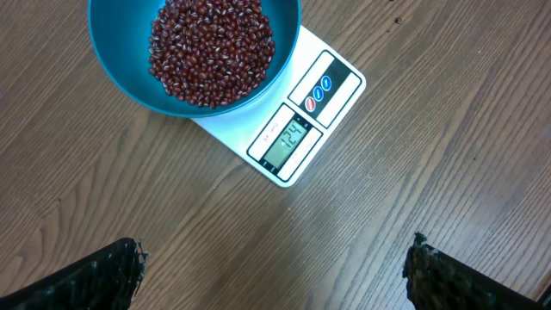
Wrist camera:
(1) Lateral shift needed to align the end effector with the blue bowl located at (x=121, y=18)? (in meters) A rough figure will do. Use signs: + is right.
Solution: -0.14
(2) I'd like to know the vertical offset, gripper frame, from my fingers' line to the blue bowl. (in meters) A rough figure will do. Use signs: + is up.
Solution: +0.07
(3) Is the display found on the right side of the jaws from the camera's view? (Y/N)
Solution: Y
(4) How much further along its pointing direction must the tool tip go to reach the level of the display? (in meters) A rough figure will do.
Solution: 0.21
